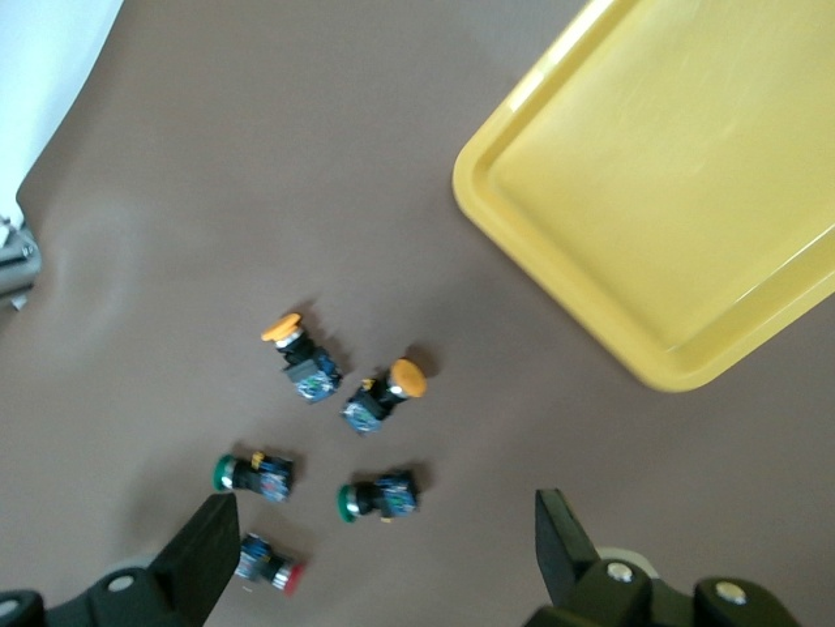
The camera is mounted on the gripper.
does the tool need to go right to center on the yellow buttons at (298,353)
Reply YES or NO.
NO
How far is it, along the gripper's heading, from the fingertips to the yellow buttons at (298,353)? (Unit: millimetres) Digits only.
294
How far must the end effector move forward until its tips are level with the yellow tray at (679,171)? (Unit: millimetres) Digits only.
223
